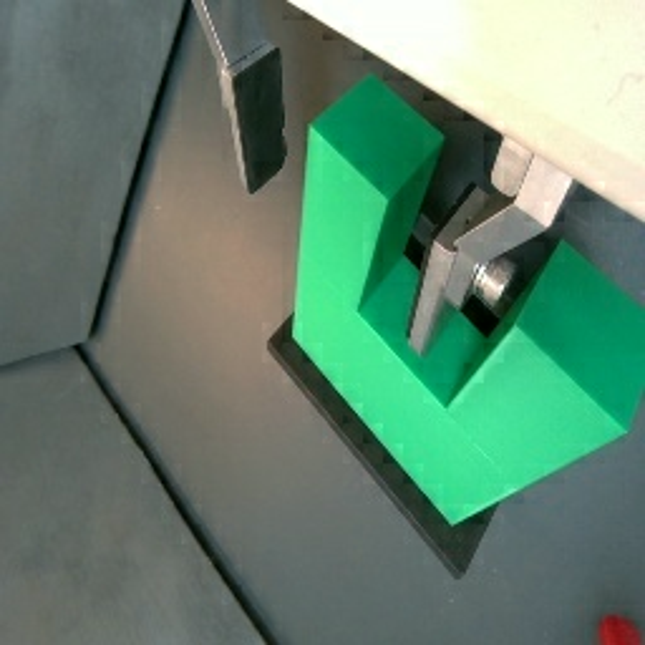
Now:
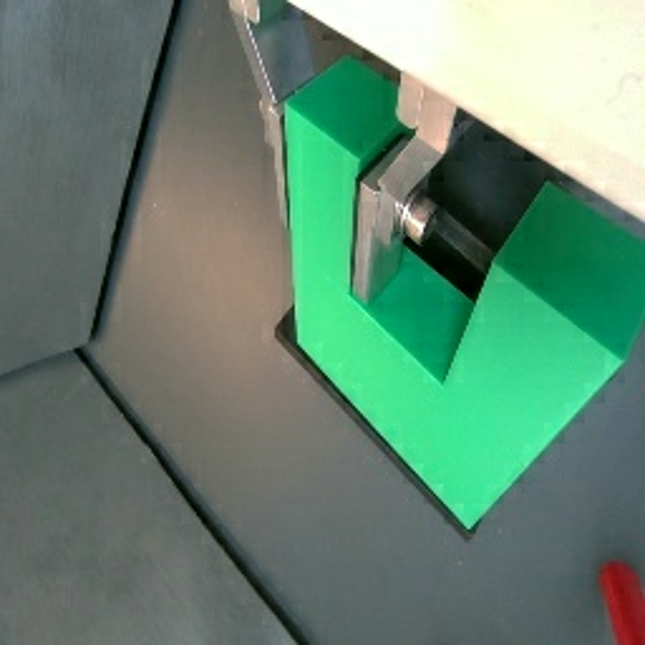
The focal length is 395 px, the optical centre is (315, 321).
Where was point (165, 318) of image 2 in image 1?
[163, 321]
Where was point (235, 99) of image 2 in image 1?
hidden
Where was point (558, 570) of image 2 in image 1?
[555, 617]
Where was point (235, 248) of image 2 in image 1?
[234, 255]
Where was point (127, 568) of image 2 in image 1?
[112, 572]
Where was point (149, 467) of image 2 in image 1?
[141, 470]
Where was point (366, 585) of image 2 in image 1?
[354, 612]
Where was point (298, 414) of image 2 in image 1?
[291, 429]
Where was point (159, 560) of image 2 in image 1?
[146, 567]
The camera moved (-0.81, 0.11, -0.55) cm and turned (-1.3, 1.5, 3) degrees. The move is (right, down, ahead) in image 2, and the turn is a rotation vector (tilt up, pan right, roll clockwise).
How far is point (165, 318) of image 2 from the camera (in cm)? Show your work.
Same point in image 1: (163, 321)
Lens distortion: small
Corrected for the turn = (163, 321) rotated by (1.3, -1.5, -3) degrees = (151, 320)
Shift in x = 151 - 165 = -14 px
Pixels from centre = 151 - 315 = -164 px
Depth = (focal length * move right - pixels from centre * move ahead) / shift = (395 * (-0.81) - (-164) * (-0.55)) / (-14) = (-319.95 - 90.2) / (-14) = -410.15 / (-14) = 29.3 cm
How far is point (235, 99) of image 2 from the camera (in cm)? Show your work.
Same point in image 1: hidden, so can't triangulate
Depth by eye ~ 23.8 cm
